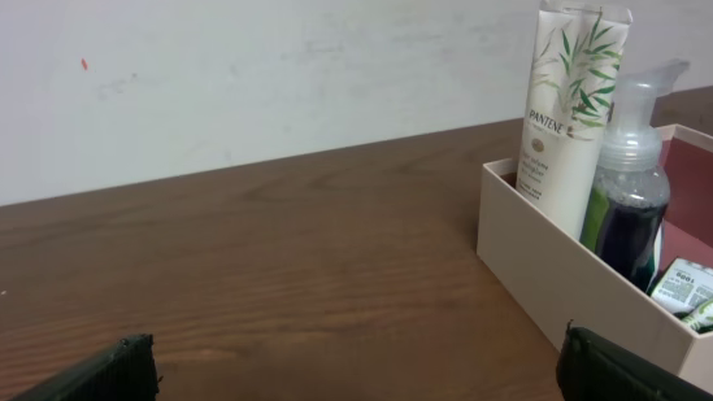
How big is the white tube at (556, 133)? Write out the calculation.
Real span: about 12.9 cm
Edge pixels: (538, 211), (588, 4)
Apparent span = sqrt((588 - 538)^2 + (211 - 4)^2) = 213 px
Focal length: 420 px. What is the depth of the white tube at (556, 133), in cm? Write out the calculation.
Distance from the camera = focal length * real span / apparent span = 420 * 12.9 / 213 = 25.4 cm
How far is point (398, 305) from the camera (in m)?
0.344
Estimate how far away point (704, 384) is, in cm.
20.2
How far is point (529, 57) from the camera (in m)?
0.612
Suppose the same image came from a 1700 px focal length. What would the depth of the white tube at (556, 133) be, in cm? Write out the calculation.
Distance from the camera = focal length * real span / apparent span = 1700 * 12.9 / 213 = 103.0 cm
